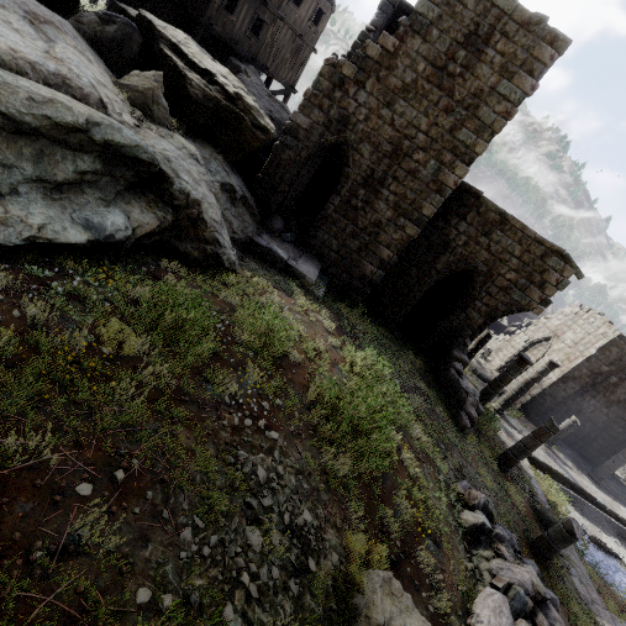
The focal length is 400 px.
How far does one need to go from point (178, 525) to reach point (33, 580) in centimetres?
143

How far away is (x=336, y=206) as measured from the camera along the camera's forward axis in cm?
1455

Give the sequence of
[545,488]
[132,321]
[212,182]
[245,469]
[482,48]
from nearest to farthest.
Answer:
[245,469] < [132,321] < [212,182] < [482,48] < [545,488]

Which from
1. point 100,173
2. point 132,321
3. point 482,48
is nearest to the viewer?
point 132,321

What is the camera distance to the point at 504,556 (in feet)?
29.0

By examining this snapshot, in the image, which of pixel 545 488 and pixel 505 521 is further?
pixel 545 488

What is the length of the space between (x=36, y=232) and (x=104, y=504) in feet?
14.1

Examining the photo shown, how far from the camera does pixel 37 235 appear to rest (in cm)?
562

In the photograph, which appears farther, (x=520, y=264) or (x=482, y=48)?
(x=520, y=264)

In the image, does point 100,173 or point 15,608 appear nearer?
point 15,608

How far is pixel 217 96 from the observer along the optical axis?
12.3m

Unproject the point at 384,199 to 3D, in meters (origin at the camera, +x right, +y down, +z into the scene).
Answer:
(2.50, -4.08, 14.26)

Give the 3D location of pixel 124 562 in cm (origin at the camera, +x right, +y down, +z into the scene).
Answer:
(-155, 204, 317)

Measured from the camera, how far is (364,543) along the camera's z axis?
19.1 ft

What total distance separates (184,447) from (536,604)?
8711mm

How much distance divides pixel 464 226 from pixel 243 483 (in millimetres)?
13495

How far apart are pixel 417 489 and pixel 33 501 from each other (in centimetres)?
656

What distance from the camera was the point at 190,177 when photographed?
9.43 m

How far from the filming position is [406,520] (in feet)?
23.6

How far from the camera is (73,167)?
21.6 ft

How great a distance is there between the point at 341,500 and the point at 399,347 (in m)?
10.2

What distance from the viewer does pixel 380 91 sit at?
1304cm

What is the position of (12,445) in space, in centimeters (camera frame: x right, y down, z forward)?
(-256, 112, 321)
